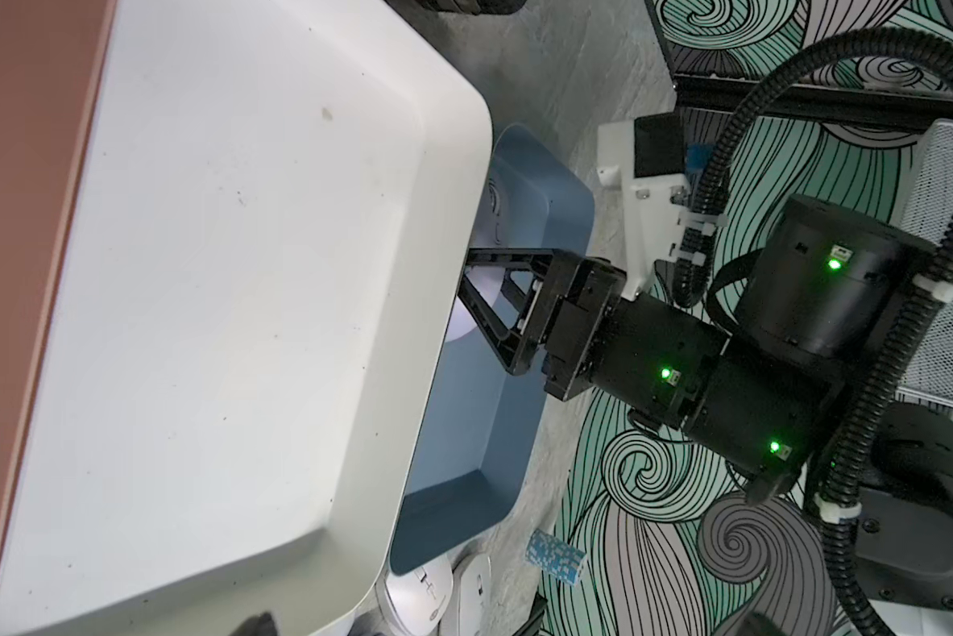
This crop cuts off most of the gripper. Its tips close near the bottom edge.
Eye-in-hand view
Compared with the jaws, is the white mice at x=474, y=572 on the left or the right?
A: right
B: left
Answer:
B
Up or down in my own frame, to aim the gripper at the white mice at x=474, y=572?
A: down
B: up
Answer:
A
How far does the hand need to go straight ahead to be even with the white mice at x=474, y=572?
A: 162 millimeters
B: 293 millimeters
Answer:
B
